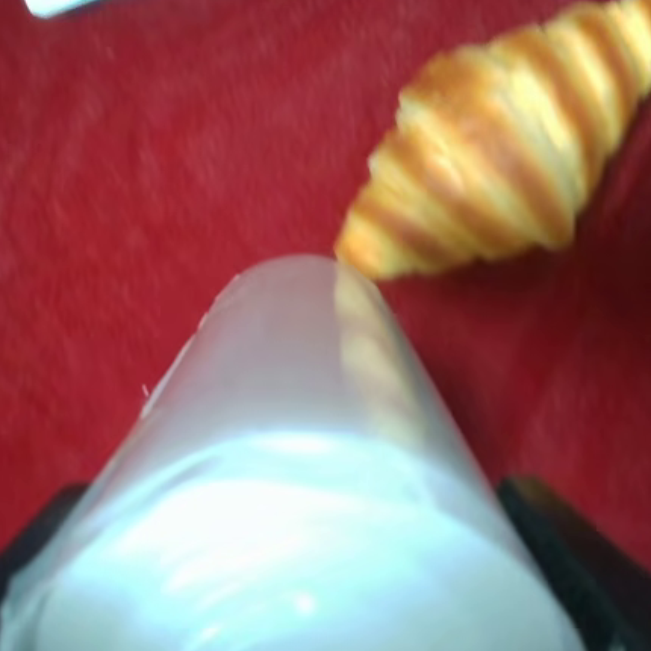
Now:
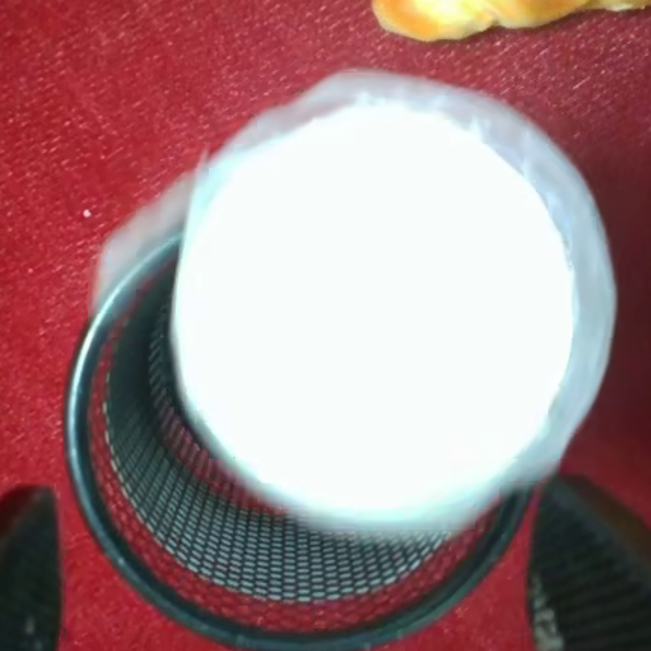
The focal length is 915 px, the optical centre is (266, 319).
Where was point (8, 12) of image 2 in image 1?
[89, 261]
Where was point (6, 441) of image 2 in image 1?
hidden
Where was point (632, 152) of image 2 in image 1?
[510, 339]
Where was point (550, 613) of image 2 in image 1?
on the gripper
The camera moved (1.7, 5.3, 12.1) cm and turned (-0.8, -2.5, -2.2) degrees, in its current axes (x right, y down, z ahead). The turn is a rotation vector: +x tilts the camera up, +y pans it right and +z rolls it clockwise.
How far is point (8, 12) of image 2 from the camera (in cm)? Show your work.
Same point in image 1: (89, 261)
Lens distortion: small
Without the rotation = (89, 261) rotated by (0.8, 2.5, 2.2) degrees = (133, 243)
Parallax in y = 243 - 12 = 231 px
Pixels from centre = 243 - 319 = -76 px
Depth = (focal length * move down - pixels from centre * move ahead) / parallax = (915 * 5.3 - (-76) * 12.1) / 231 = (4849.5 - (-919.6)) / 231 = 5769.1 / 231 = 25.0 cm
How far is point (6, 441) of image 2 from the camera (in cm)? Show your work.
Same point in image 1: hidden, so can't triangulate
Depth: about 27.1 cm
